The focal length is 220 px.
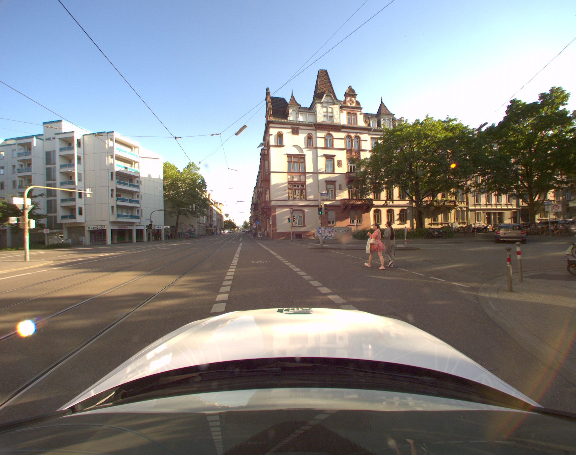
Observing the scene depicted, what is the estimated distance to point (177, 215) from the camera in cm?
6103

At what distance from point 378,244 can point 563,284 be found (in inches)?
174

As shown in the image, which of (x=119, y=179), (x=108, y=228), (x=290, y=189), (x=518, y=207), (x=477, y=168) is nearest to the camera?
(x=477, y=168)

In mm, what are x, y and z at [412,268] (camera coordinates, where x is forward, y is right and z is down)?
(7865, 4379, 1524)

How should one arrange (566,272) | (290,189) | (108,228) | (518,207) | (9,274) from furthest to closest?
1. (518,207)
2. (108,228)
3. (290,189)
4. (9,274)
5. (566,272)

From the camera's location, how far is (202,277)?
7104mm

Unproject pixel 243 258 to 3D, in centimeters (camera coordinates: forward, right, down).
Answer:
(1151, -262, 168)

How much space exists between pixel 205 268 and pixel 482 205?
161 ft

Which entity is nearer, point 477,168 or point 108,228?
point 477,168

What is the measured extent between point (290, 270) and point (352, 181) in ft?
94.8

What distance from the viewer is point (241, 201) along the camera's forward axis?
55212mm

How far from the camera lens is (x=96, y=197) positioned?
3538cm

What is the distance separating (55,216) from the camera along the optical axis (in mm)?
36822

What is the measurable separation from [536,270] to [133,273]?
1431 cm

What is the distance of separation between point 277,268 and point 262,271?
0.87 m

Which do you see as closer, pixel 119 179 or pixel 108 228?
pixel 108 228

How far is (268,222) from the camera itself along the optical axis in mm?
36237

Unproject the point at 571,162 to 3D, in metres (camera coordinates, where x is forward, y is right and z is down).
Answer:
(26.23, 33.98, -7.72)

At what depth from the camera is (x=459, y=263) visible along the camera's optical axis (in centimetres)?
879

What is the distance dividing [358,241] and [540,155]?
20.3 metres

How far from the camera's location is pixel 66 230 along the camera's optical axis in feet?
120

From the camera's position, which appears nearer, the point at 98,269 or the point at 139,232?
the point at 98,269

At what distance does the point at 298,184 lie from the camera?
105ft
